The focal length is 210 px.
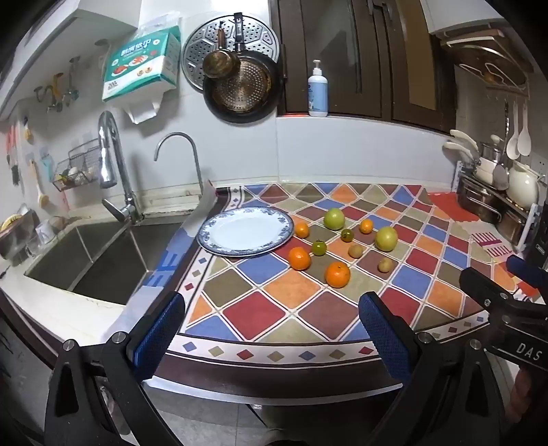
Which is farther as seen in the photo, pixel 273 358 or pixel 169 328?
pixel 273 358

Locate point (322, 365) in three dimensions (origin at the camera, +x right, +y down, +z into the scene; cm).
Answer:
(6.0, 15.7, 20.9)

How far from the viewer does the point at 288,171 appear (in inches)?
25.27

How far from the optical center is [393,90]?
52.7 centimetres

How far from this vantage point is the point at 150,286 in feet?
1.16

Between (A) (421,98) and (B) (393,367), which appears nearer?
(B) (393,367)

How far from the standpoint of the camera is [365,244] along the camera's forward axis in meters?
0.42

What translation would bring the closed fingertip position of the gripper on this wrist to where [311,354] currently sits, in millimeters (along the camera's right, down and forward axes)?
(50, 114, 94)

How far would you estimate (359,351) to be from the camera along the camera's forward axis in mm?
218

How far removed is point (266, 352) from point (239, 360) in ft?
0.11

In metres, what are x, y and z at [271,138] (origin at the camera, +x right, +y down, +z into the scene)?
(0.000, -0.284, 0.589)

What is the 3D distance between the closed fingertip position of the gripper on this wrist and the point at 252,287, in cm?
21.3

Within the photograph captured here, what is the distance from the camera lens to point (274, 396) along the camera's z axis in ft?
0.59

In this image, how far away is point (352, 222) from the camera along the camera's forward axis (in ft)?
1.64

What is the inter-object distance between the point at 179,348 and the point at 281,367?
138mm

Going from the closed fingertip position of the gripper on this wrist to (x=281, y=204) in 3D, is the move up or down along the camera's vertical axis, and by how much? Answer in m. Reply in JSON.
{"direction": "up", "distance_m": 0.117}

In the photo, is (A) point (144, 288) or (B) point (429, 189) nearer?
(A) point (144, 288)

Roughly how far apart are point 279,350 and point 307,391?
6.7cm

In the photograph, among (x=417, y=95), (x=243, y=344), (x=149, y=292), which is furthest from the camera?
(x=417, y=95)

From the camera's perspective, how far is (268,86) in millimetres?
469

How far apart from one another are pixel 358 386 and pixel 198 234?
425 millimetres

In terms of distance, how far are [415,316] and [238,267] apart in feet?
1.04

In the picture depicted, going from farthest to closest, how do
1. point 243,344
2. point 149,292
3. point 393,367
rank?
point 149,292
point 243,344
point 393,367

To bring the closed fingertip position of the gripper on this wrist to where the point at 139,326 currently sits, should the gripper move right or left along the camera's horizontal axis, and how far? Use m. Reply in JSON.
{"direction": "left", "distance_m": 0.054}

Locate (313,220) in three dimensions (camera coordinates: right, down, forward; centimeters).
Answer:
(10.6, -3.1, 51.8)

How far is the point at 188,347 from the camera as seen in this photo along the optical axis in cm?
23.6

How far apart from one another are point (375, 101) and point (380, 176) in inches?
10.80
